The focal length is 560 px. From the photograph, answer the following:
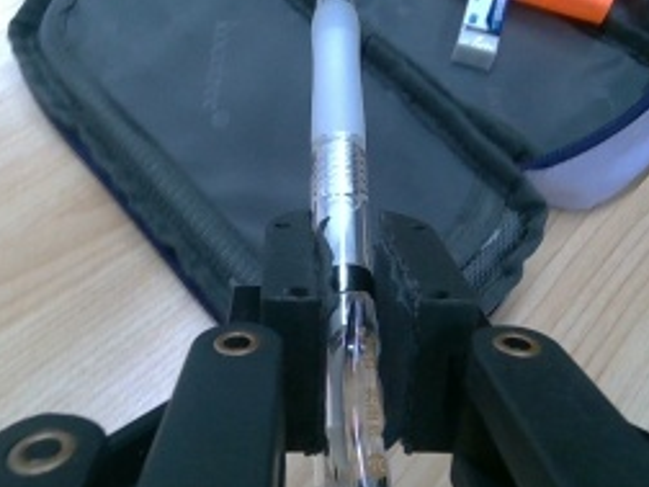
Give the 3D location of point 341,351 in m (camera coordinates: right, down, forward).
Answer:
(0.003, 0.018, 0.093)

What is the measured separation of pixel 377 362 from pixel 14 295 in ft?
0.486

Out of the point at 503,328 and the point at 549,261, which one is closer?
the point at 503,328

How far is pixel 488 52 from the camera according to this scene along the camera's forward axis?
245mm

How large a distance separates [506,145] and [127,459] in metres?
0.196

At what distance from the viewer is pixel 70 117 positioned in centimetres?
21.2

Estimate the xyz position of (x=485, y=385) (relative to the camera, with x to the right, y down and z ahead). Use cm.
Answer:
(2.1, 1.8, 7.2)

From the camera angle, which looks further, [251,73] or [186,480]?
[251,73]

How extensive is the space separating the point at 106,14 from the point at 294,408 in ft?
0.644

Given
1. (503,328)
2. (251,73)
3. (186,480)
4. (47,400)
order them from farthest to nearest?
(251,73)
(47,400)
(503,328)
(186,480)

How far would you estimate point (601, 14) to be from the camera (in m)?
0.254

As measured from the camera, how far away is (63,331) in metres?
0.183

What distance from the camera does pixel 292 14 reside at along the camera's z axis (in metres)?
0.217

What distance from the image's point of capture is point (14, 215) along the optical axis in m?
0.203

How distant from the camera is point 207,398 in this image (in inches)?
2.56

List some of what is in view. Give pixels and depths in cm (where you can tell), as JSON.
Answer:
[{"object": "clear pen", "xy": [338, 101]}, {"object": "small white eraser", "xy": [477, 27], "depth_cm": 25.1}, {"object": "open grey pencil case", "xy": [189, 101], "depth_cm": 20.3}]

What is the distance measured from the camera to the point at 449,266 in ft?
0.302

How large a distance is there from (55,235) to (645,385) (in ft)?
0.701
